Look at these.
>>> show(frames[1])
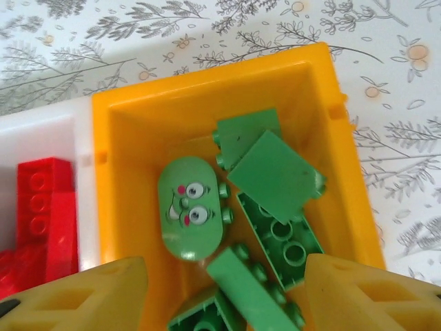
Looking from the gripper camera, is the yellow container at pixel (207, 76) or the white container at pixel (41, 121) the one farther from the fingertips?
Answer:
The white container.
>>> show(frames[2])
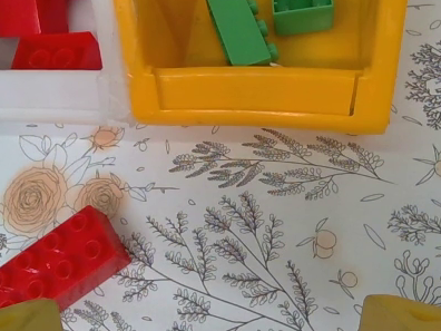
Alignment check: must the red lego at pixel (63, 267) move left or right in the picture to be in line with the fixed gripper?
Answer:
Right.
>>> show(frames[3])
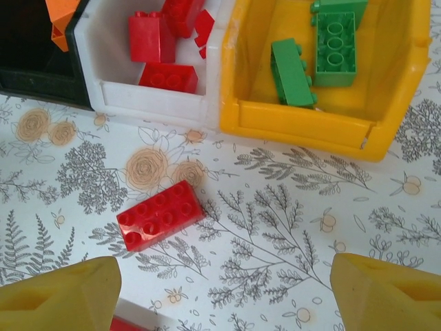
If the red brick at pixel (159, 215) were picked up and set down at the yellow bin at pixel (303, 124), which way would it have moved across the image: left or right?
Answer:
Right.
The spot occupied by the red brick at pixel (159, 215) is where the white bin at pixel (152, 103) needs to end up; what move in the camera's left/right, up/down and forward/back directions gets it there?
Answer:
0.9 cm to the right, then 8.9 cm down, then 1.3 cm back.
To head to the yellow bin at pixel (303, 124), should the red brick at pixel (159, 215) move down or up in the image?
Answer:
Up.
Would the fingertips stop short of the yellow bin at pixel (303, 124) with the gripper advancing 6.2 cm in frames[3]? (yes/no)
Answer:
Yes.
